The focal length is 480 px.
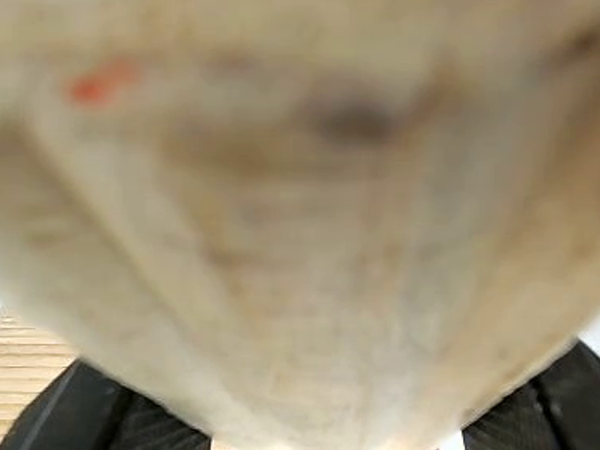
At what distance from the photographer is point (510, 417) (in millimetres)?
66

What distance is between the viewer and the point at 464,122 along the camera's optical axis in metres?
0.045

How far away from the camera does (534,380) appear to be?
2.44 inches

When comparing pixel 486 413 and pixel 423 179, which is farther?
pixel 486 413

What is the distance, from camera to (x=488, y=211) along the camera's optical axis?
0.045 m

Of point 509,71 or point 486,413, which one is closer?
point 509,71

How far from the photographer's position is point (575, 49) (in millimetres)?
46

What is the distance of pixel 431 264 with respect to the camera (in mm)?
47

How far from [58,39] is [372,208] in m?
0.043

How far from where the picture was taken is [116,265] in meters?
0.050

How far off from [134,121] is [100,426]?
36mm

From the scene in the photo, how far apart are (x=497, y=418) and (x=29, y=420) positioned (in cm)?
6.2

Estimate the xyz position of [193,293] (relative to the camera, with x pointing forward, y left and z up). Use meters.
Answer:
(0.052, 0.011, -0.007)

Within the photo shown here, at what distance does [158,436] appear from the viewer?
6.7cm

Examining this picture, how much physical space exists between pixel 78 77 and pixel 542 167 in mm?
48

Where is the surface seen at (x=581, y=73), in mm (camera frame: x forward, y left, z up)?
(45, -26, 14)

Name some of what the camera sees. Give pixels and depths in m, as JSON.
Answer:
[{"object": "leg", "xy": [322, 139], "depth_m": 0.046}]
